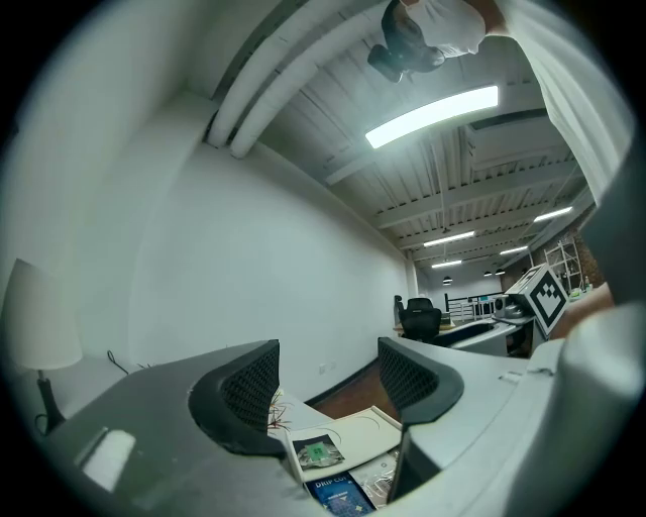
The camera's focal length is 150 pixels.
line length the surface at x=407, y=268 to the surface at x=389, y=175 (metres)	3.03
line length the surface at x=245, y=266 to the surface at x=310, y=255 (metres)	0.68
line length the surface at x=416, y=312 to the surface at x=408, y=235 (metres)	2.78
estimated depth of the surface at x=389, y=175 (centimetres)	195
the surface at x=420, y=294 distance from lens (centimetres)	410
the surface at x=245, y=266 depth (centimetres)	109
